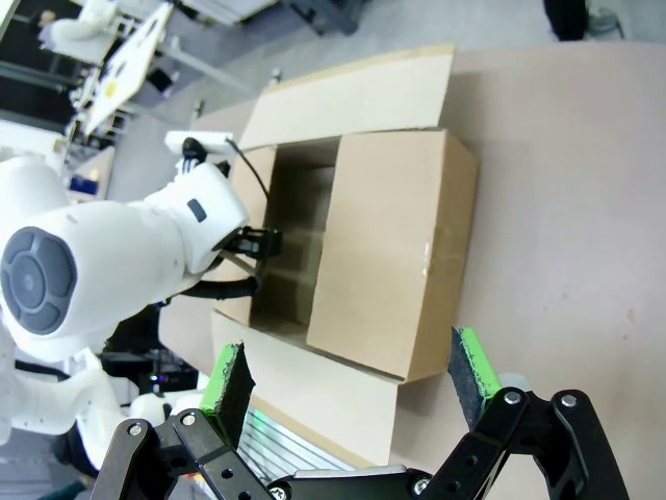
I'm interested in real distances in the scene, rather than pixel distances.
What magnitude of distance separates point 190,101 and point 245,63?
2.654ft

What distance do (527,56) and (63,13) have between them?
5.993m

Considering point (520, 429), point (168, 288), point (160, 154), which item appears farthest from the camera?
point (160, 154)

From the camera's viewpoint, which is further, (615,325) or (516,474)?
(516,474)

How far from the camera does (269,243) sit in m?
0.424

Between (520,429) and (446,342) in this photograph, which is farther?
(446,342)

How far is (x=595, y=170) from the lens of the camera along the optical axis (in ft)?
1.082

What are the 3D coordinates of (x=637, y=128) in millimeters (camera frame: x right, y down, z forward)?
(327, -143, 296)

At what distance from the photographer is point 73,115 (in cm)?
405.6

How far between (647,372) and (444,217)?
26.9 cm

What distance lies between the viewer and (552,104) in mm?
365

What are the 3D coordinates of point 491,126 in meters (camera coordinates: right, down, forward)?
(0.193, -0.164, 0.416)

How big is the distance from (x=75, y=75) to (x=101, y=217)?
573.5 cm

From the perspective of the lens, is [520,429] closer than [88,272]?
Yes

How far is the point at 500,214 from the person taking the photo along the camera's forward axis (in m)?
0.402

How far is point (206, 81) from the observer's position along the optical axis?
289.2 cm

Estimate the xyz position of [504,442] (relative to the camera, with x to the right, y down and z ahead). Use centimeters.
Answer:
(4.2, 4.5, 8.0)

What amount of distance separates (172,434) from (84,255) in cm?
15.9

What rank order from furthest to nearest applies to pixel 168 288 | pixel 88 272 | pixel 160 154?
1. pixel 160 154
2. pixel 168 288
3. pixel 88 272

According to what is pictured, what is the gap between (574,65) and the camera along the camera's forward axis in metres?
0.344

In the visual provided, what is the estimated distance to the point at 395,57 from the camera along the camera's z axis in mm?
410

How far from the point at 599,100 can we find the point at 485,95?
0.149 metres

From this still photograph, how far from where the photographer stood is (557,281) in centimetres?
35.1
